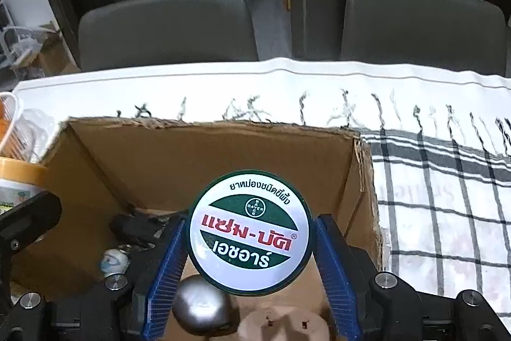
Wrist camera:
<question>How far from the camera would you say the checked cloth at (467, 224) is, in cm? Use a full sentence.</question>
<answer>The range from the camera to the checked cloth at (467, 224) is 27.2 centimeters.</answer>
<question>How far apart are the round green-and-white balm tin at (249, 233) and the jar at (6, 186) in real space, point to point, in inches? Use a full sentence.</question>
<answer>The vector from the round green-and-white balm tin at (249, 233) to the jar at (6, 186) has a length of 4.6 inches.</answer>
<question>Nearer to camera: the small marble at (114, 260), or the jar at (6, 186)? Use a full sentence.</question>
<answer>Comparing the small marble at (114, 260) with the jar at (6, 186), the nearer to the camera is the jar.</answer>
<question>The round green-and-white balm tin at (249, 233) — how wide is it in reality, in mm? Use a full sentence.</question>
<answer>The true width of the round green-and-white balm tin at (249, 233) is 48 millimeters.</answer>
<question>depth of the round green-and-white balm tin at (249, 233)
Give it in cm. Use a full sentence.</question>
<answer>Along the camera's viewing axis, the round green-and-white balm tin at (249, 233) is 10.9 centimeters out.</answer>
